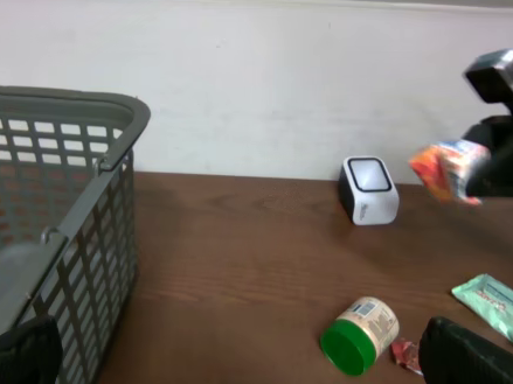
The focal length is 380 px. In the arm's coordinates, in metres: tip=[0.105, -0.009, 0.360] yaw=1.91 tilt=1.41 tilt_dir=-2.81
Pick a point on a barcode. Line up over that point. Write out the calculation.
Barcode: at (364, 308)
Spot straight below the gripper: below the picture
Gap right in the picture ≈ 0.178 m
Gap up in the picture ≈ 0.258 m
Picture right, in the arm's axes = (cos(yaw), sin(yaw)) = (cos(1.91), sin(1.91)) = (-0.333, 0.943)
Picture up, in the arm's axes = (-sin(yaw), cos(yaw)) = (-0.943, -0.333)
Move = gap right × picture right + gap up × picture up = 0.178 × (-0.333, 0.943) + 0.258 × (-0.943, -0.333) = (-0.303, 0.082) m
Target = tip + move = (0.105, -0.009) + (-0.303, 0.082) = (-0.198, 0.073) m
Length of the move = √((-0.303)² + 0.082²) = 0.314 m
Lined up before moving (within 0.02 m)? 0.314 ≥ 0.02, so no
